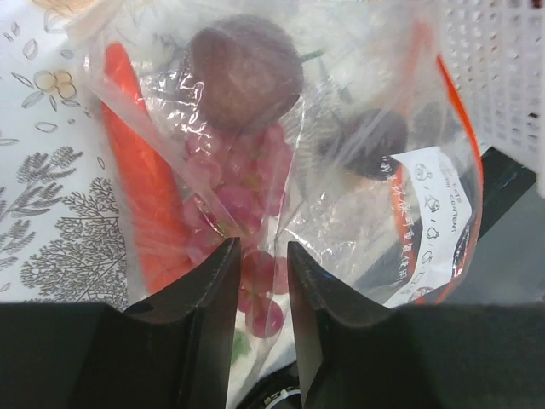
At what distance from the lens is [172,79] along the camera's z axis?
0.622ft

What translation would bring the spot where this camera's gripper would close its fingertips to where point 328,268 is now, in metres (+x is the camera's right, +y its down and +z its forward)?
(0.060, 0.040, 0.166)

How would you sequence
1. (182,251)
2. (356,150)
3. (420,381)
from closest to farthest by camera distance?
(420,381), (182,251), (356,150)

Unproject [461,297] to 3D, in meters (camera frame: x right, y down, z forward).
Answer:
(0.296, 0.137, 0.502)

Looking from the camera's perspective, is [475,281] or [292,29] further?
[475,281]

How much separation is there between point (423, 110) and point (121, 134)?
0.835 ft

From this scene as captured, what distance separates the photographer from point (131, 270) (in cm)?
22.6

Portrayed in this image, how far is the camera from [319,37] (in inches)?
8.78

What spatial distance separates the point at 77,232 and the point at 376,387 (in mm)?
202

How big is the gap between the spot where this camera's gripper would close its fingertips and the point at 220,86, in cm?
10.5

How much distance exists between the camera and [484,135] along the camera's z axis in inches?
11.01

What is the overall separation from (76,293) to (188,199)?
107 mm

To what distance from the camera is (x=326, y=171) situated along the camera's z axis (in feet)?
0.893

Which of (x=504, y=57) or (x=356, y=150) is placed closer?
(x=504, y=57)

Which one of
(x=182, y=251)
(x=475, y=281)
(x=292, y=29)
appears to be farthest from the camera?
(x=475, y=281)

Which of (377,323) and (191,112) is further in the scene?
(191,112)

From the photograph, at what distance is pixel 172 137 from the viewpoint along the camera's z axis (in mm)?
191

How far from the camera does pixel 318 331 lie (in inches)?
2.54

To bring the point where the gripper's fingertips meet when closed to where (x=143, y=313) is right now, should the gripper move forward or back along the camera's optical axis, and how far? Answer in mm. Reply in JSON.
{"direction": "back", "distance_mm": 80}

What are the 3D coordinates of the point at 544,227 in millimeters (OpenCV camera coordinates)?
(463, 32, 548)

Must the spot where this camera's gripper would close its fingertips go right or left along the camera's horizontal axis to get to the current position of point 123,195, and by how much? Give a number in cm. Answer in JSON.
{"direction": "left", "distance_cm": 8.5}

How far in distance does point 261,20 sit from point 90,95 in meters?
0.108

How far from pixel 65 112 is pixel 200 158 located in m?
0.073

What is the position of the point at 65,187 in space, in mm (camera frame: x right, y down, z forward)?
(-113, -11, 187)

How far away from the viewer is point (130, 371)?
3.9cm

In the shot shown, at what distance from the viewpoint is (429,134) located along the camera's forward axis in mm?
312

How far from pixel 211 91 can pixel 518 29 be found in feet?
0.601
